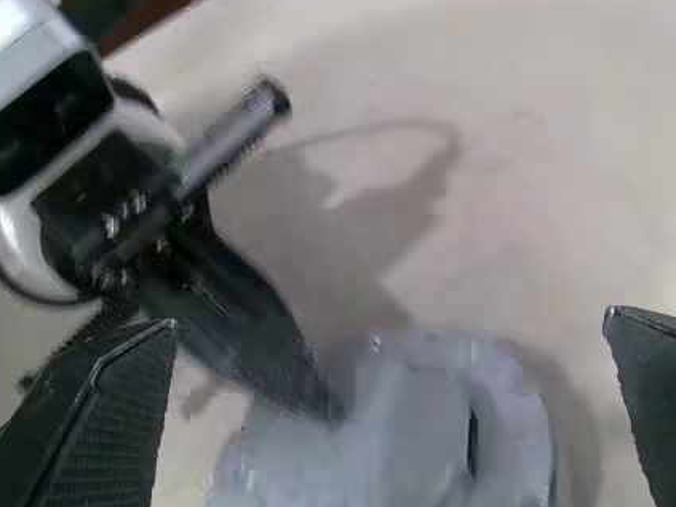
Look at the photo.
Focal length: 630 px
Along the depth axis, the point at (2, 197) lies beyond the point at (39, 27) by 2.1 centimeters.
The camera sees the point at (430, 320) at a depth of 21.9 centimeters.
The camera is separated from the point at (475, 243) by 23.8 centimeters.
Of the two, the point at (467, 202) and the point at (443, 306), the one nearest the camera is the point at (443, 306).
Measured from the camera, the point at (261, 355) is 16.2 centimeters away.
The straight-line distance between the point at (430, 320) and the point at (2, 197) is 13.7 centimeters.
